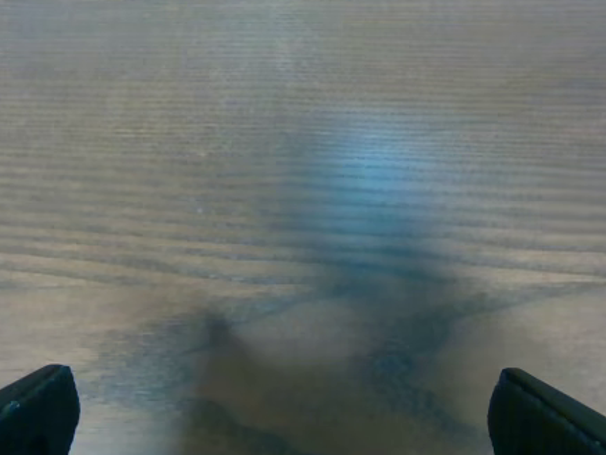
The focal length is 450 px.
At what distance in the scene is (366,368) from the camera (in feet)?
0.566

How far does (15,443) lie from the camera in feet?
0.242

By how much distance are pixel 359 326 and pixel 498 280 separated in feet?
0.203

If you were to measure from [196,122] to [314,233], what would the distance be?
8.4 cm

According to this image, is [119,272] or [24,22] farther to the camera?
[24,22]

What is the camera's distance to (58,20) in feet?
0.832

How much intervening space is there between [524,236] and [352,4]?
163 millimetres

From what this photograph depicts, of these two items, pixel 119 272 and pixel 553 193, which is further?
pixel 553 193

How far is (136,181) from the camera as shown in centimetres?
20.7

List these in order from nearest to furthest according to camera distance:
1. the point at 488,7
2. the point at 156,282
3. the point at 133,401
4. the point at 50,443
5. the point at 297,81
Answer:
1. the point at 50,443
2. the point at 133,401
3. the point at 156,282
4. the point at 297,81
5. the point at 488,7

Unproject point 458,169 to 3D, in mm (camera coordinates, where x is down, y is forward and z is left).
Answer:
(-27, 214, -72)

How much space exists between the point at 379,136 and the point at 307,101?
0.134 ft

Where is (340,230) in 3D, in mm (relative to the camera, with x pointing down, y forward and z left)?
(2, 198, -16)

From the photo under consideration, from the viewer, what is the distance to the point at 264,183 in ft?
0.682

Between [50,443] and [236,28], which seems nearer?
[50,443]

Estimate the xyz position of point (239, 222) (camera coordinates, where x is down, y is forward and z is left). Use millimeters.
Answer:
(-2, 199, 28)

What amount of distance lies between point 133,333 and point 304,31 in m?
0.184

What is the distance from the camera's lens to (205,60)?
9.51 inches

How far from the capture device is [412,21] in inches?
10.17

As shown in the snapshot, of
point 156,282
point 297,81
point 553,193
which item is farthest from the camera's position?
point 297,81

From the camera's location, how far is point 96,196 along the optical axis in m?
0.203

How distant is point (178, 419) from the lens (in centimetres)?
16.2

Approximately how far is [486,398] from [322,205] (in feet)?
0.328
